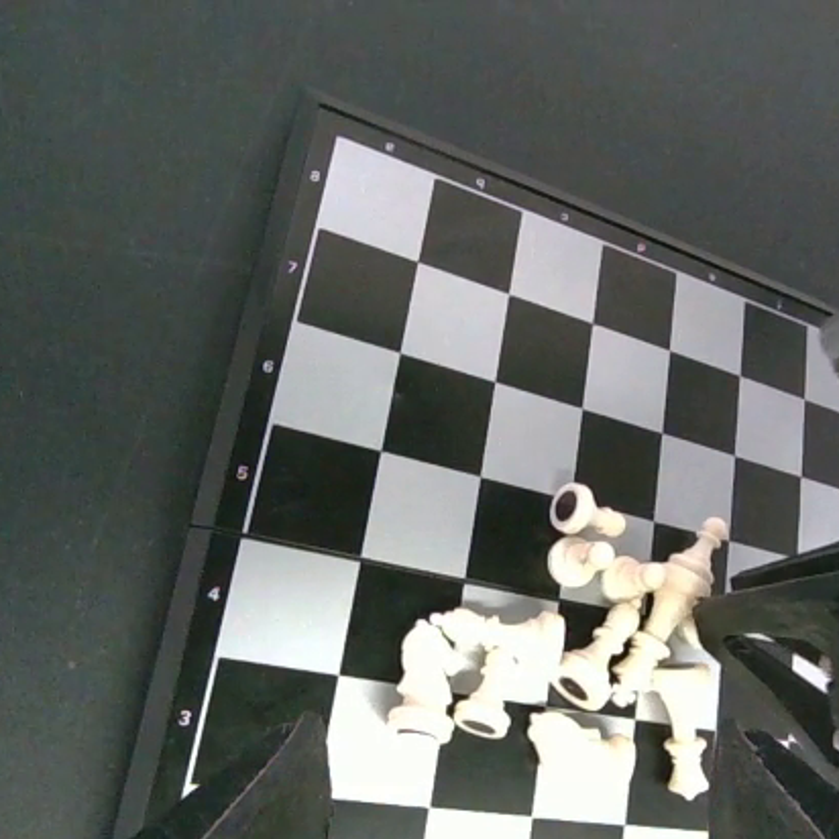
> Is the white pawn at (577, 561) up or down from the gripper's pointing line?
Down
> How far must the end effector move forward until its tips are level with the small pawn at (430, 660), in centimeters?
10.6 cm
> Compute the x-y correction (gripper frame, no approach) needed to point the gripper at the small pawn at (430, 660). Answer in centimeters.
Left: 2.6 cm; down: 6.5 cm
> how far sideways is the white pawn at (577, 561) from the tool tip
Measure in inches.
Right: 0.6 in
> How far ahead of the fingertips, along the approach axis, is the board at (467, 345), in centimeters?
17.5 cm
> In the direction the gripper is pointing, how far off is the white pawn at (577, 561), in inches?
5.4 in
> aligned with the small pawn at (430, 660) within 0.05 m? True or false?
False
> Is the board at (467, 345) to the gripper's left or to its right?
Left
